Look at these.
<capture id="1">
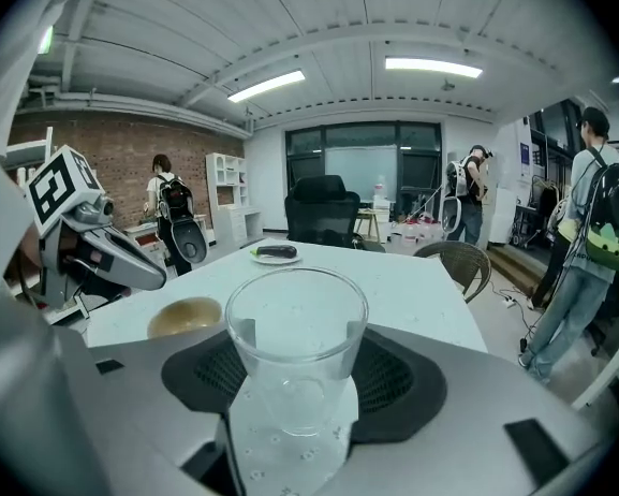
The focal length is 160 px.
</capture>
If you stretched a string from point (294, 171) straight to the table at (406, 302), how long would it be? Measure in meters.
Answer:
3.99 m
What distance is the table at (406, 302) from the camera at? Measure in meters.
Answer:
0.30 m
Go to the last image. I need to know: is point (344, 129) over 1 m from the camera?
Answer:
yes
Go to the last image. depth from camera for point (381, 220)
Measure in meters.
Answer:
2.81 m
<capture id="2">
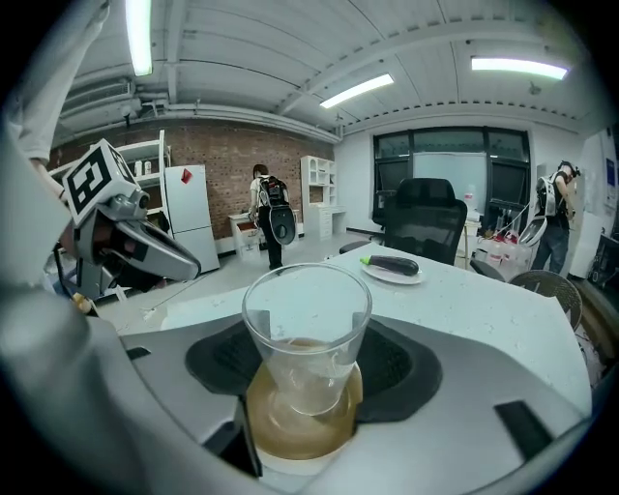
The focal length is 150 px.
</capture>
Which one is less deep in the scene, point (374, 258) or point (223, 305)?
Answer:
point (223, 305)
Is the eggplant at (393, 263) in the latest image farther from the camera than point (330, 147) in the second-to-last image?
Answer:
no
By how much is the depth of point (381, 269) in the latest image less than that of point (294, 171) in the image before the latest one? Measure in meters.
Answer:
3.34 m
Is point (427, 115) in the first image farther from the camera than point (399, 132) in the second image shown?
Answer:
no
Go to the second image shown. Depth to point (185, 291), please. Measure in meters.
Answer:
1.43 m
